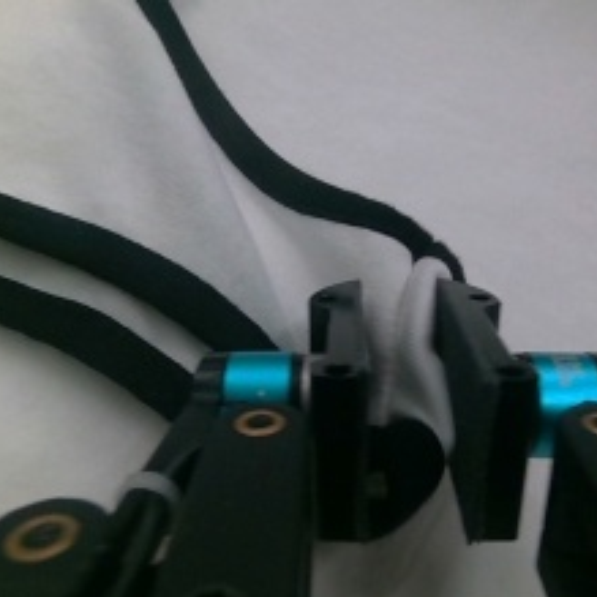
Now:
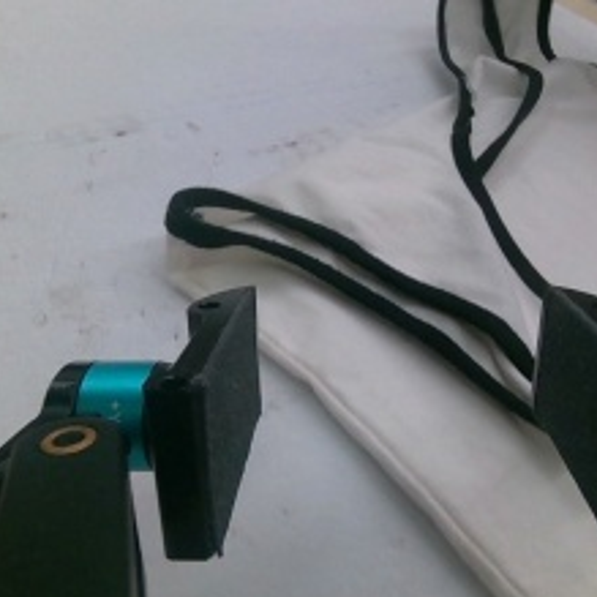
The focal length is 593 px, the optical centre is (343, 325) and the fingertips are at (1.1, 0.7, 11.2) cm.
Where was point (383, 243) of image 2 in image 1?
out of view
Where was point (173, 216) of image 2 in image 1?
out of view
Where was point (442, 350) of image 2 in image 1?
[95, 362]
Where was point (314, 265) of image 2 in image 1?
out of view
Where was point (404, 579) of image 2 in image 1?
out of view
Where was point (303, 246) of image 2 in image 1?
out of view
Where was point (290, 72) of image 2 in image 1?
out of view
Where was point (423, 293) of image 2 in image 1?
[61, 243]
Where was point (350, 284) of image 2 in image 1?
out of view
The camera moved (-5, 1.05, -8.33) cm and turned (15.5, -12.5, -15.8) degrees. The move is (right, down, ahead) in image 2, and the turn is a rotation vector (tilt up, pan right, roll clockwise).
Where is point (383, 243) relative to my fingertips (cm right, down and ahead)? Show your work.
Match in image 1: out of view, so can't triangulate
Estimated depth ≈ 23.6 cm
Right of the camera = (x − centre x) × depth / focal length = (383 − 343) × 23.6 / 593 = 1.6 cm
Down from the camera = (y − centre y) × depth / focal length = (243 − 325) × 23.6 / 593 = -3.3 cm
Offset = (right, down, depth) − fingertips = (1.6, -3.3, 23.6) − (1.1, 0.7, 11.2) = (0.5, -4.0, 12.4) cm
Between the fingers? no
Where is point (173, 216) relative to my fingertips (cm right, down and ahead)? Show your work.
Match in image 1: out of view, so can't triangulate
Estimated depth ≈ 20.8 cm
Right of the camera = (x − centre x) × depth / focal length = (173 − 343) × 20.8 / 593 = -6.0 cm
Down from the camera = (y − centre y) × depth / focal length = (216 − 325) × 20.8 / 593 = -3.8 cm
Offset = (right, down, depth) − fingertips = (-6.0, -3.8, 20.8) − (1.1, 0.7, 11.2) = (-7.1, -4.5, 9.6) cm
Between the fingers? no
